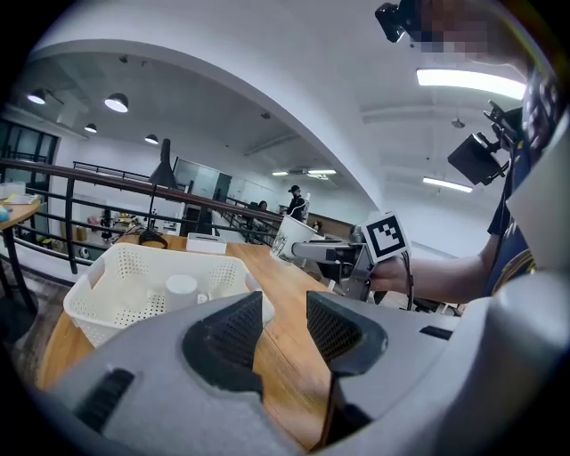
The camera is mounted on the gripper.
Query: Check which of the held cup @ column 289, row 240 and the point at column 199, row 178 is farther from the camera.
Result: the point at column 199, row 178
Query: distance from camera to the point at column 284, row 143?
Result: approx. 409.4 cm
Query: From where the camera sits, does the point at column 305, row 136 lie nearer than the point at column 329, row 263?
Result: no
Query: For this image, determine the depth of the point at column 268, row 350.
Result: approx. 25.9 cm
